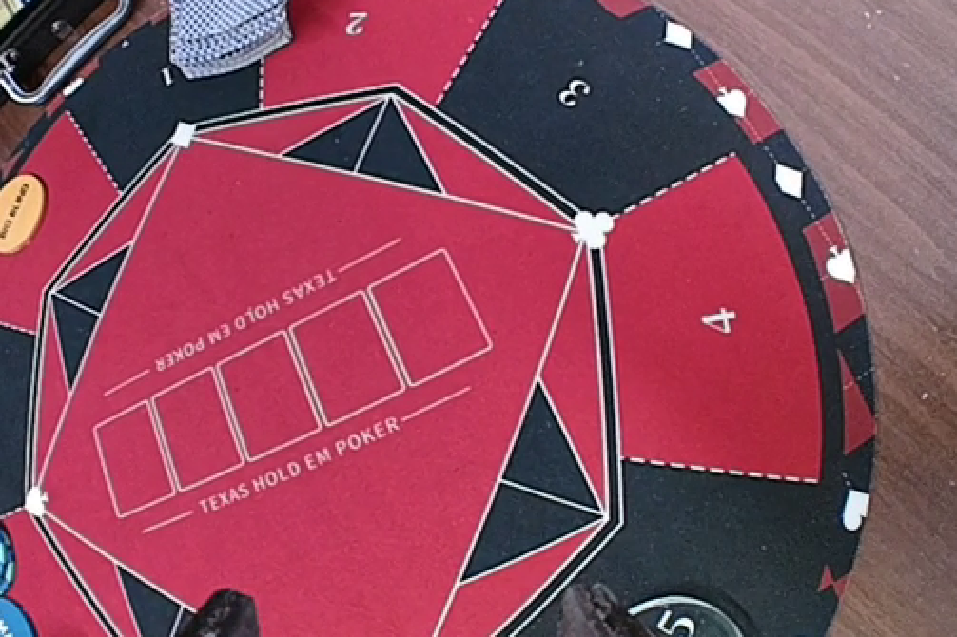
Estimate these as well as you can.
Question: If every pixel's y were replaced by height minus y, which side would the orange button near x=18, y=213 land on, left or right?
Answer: left

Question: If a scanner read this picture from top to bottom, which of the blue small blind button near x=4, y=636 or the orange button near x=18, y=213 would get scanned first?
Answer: the orange button

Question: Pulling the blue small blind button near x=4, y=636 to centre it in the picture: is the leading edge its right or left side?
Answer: right

